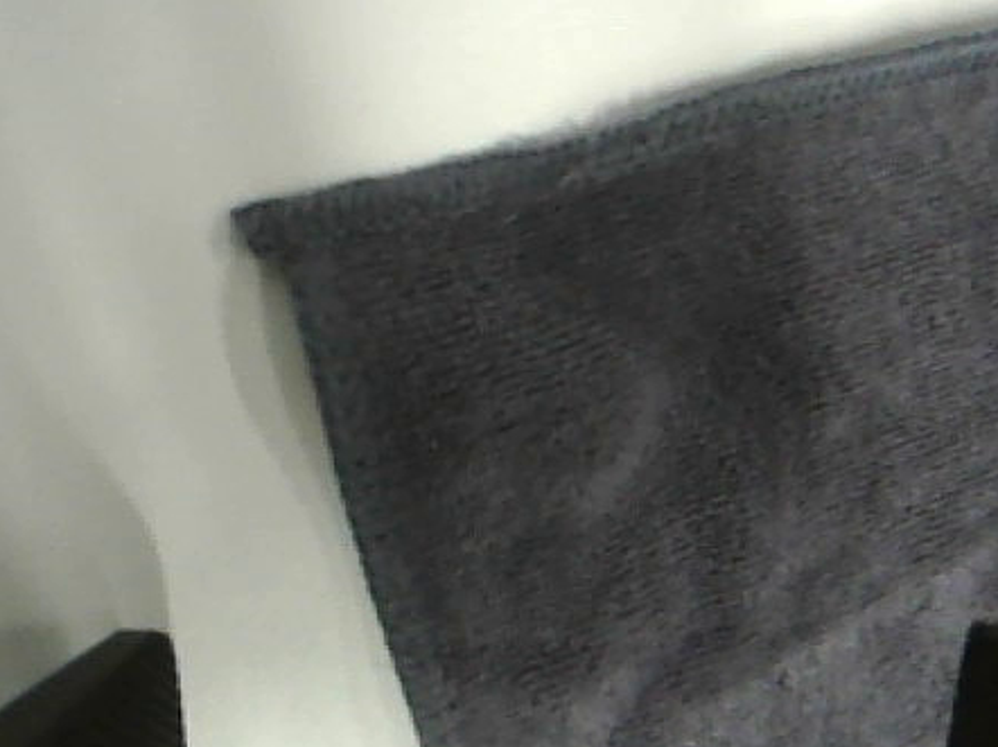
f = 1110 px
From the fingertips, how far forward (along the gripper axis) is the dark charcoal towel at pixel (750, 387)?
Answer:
2.0 inches
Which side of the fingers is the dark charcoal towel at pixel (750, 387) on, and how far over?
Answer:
right by 1.1 inches
